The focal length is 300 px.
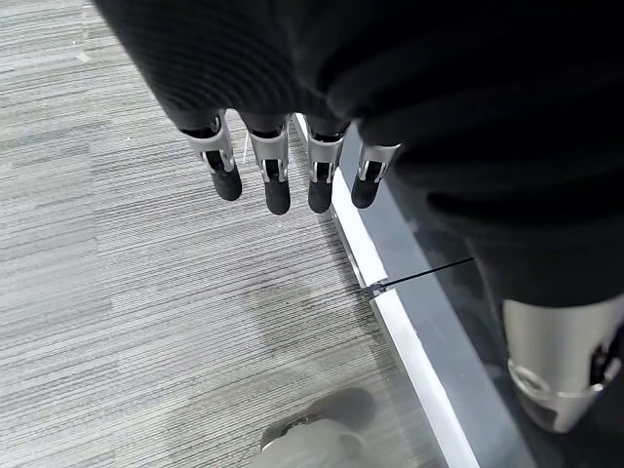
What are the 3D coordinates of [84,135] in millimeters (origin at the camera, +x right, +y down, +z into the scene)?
(-481, -240, 629)

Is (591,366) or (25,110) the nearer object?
(591,366)

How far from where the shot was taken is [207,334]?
1.719 ft

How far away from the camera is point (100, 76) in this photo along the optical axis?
68.5 cm

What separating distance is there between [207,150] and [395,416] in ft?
1.739

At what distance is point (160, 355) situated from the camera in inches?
19.93

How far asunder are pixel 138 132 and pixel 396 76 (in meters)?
0.745

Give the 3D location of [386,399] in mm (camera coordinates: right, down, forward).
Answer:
(115, 251, 520)

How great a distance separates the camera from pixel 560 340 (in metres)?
0.067

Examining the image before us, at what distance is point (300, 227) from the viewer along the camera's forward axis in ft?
2.015

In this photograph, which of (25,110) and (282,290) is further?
(25,110)

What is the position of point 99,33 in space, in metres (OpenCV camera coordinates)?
(-0.524, -0.523, 0.729)

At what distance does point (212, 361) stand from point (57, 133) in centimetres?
56.5

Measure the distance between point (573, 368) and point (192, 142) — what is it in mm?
136

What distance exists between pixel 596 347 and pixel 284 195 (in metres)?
0.151

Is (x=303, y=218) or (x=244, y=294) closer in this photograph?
(x=244, y=294)

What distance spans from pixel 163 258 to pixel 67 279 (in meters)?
0.156

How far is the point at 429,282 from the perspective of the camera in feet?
1.441

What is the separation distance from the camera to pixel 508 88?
0.046m

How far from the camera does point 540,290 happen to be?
0.206ft

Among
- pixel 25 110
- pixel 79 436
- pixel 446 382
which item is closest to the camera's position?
pixel 446 382

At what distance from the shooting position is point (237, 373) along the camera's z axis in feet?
1.670

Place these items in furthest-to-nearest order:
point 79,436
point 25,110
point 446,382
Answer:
point 25,110 > point 79,436 > point 446,382
